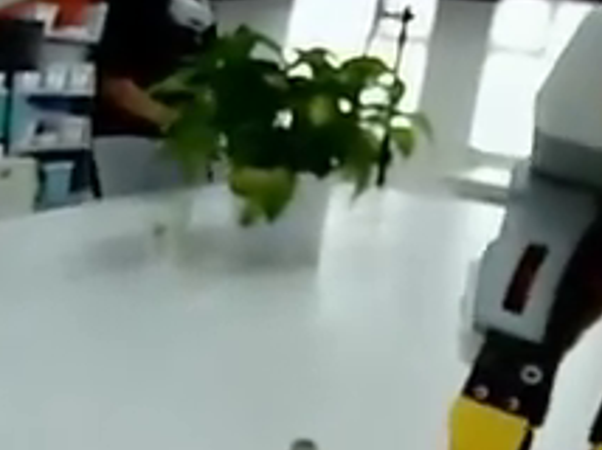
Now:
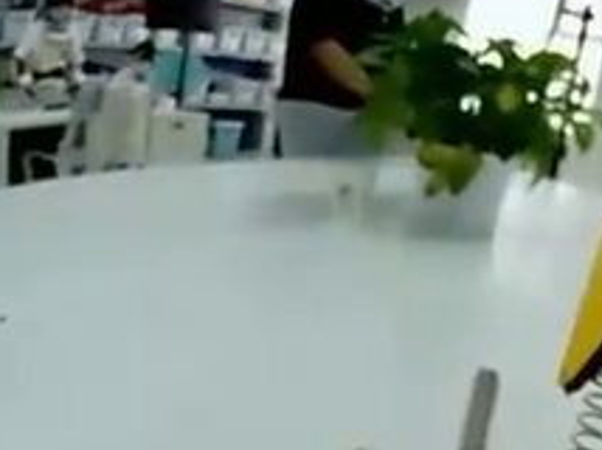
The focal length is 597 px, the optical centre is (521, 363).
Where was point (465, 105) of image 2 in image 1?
[277, 122]
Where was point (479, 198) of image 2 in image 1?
[298, 221]
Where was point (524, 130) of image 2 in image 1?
[340, 143]
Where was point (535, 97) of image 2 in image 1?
[349, 105]
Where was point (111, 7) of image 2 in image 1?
out of view
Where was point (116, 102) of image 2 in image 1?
out of view
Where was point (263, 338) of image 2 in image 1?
[75, 419]
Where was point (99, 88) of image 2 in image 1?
out of view
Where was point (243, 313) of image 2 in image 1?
[55, 390]
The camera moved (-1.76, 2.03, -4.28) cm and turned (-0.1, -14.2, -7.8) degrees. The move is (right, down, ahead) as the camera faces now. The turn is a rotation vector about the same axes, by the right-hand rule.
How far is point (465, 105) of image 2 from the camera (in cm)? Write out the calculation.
In image 1: (277, 122)
Lens distortion: too large to triangulate
Depth by eye ≈ 78.0 cm
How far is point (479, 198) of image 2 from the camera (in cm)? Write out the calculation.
In image 1: (298, 221)
Lens distortion: too large to triangulate
Depth by eye ≈ 83.5 cm
